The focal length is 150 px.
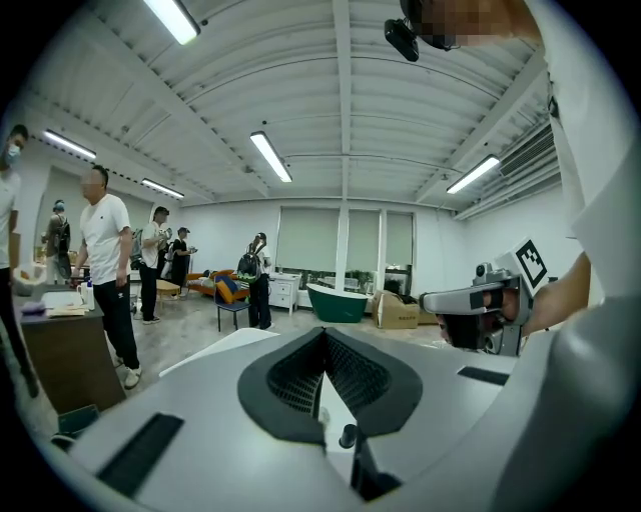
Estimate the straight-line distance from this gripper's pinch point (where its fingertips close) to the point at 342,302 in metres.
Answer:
2.67

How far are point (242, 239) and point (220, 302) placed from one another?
2282 millimetres

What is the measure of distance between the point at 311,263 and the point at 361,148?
2.60 metres

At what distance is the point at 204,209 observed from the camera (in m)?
3.96

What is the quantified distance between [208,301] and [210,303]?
18.6 cm

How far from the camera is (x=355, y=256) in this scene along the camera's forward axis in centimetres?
353.4

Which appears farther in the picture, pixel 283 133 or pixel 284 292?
pixel 284 292

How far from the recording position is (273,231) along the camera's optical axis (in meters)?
3.68

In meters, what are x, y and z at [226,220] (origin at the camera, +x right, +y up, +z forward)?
(-2.703, 0.995, 3.832)

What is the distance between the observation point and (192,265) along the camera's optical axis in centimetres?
387.8

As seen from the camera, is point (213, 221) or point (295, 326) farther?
point (213, 221)

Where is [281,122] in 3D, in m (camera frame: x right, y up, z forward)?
(-0.512, 1.709, 1.532)

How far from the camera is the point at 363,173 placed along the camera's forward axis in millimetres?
2610

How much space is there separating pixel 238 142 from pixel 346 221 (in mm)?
2658

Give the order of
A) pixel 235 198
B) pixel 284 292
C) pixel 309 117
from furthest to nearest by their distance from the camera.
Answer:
pixel 235 198
pixel 284 292
pixel 309 117

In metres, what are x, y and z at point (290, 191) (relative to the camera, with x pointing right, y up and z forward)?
(-0.742, 1.536, 3.421)

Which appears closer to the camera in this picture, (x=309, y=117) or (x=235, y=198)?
(x=309, y=117)

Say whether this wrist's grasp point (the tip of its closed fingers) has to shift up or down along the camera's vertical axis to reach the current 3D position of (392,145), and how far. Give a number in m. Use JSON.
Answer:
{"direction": "up", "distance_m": 1.642}

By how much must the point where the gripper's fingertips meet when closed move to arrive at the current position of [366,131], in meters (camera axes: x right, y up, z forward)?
(0.569, 1.679, 1.498)

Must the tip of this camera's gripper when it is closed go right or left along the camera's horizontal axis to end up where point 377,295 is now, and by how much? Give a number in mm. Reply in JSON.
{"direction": "right", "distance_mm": 1082}

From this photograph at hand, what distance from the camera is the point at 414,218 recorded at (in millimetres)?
3319

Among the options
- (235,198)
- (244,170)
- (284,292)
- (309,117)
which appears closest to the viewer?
(309,117)

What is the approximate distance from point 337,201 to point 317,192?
20.54 inches

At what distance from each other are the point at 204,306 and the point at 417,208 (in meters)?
5.27

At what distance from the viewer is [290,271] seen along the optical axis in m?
3.68

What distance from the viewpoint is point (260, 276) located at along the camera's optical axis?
7.030ft

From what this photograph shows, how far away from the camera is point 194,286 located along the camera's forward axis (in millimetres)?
3095
